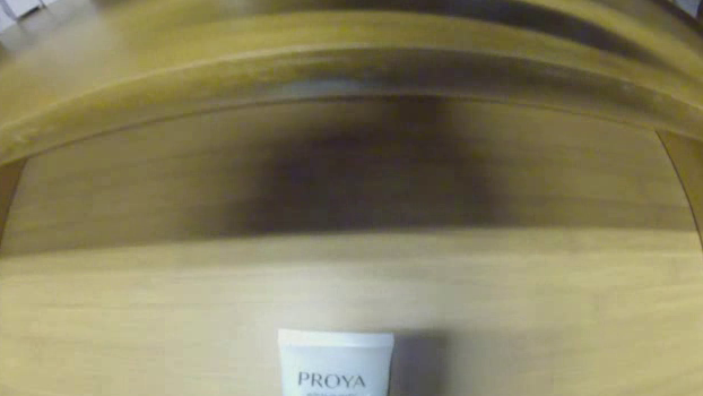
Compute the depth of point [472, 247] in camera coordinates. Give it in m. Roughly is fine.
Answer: 0.16 m
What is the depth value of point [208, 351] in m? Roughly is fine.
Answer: 0.15 m
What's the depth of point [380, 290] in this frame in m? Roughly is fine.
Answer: 0.16 m
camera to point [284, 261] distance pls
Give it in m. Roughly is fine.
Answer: 0.17 m
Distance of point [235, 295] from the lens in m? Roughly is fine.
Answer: 0.16 m
